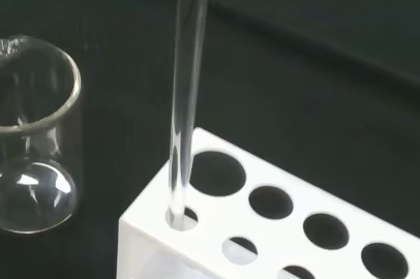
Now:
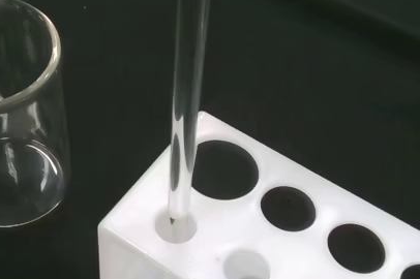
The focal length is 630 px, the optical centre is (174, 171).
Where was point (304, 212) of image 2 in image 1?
[284, 205]
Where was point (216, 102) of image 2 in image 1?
[205, 123]
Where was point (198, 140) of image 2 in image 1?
[193, 150]
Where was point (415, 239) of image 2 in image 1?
[372, 222]
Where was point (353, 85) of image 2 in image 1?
[321, 106]
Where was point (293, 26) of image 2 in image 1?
[268, 57]
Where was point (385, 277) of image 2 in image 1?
[349, 251]
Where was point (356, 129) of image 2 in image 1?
[325, 144]
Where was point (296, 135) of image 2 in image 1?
[274, 150]
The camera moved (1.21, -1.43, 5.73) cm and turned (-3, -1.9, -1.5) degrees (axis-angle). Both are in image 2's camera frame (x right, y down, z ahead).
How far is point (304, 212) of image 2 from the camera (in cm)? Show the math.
Match in image 1: (284, 205)
Lens distortion: small
Corrected for the turn = (284, 205) rotated by (3, 1.9, 1.5) degrees = (305, 175)
Disparity in y = 175 − 212 = -37 px
Pixels from centre = 175 − 171 = 4 px
Depth = (focal length × move down − pixels from centre × move ahead) / disparity = (630 × (-1.43) − 4 × 5.73) / (-37) = (-900.9 − 22.92) / (-37) = -923.82 / (-37) = 25.0 cm
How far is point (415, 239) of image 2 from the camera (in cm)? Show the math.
Match in image 1: (372, 222)
Lens distortion: small
Corrected for the turn = (372, 222) rotated by (3, 1.9, 1.5) degrees = (394, 195)
Disparity in y = 195 − 239 = -44 px
Pixels from centre = 195 − 171 = 24 px
Depth = (focal length × move down − pixels from centre × move ahead) / disparity = (630 × (-1.43) − 24 × 5.73) / (-44) = (-900.9 − 137.52) / (-44) = -1038.42 / (-44) = 23.6 cm
